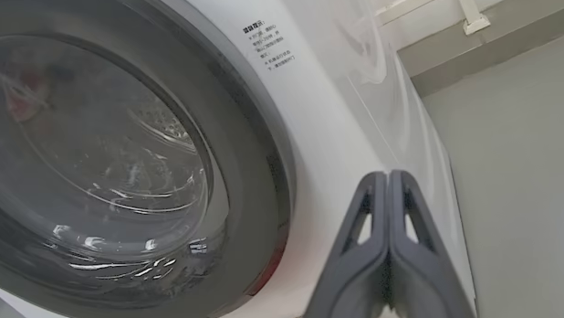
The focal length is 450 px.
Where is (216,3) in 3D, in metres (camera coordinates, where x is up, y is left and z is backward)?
(0.145, 0.060, -0.432)

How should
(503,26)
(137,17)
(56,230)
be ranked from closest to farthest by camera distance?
1. (137,17)
2. (56,230)
3. (503,26)

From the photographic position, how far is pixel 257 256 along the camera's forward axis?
0.542m

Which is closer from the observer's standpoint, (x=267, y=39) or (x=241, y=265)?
(x=267, y=39)

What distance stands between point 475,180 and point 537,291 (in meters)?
0.319

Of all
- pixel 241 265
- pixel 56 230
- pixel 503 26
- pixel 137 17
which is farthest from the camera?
pixel 503 26

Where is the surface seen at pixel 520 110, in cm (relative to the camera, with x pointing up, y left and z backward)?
(11.8, -56.8, -99.2)

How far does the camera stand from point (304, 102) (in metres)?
0.468

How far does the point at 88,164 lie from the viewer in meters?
0.656

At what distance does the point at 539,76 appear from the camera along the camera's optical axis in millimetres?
1049

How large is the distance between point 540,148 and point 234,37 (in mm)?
699

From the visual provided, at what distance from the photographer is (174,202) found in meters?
0.644

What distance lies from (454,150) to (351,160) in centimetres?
62.1

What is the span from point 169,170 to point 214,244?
116 mm

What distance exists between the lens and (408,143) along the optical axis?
0.645 meters

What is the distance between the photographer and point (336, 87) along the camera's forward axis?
0.457m

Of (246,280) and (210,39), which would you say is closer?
(210,39)

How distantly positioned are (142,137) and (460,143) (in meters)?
0.734

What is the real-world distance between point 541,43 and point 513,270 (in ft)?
2.659

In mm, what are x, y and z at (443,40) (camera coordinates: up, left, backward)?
(383, -511, -1368)

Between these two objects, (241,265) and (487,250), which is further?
(487,250)

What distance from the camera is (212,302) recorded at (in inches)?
24.12

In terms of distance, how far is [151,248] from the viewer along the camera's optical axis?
664 mm
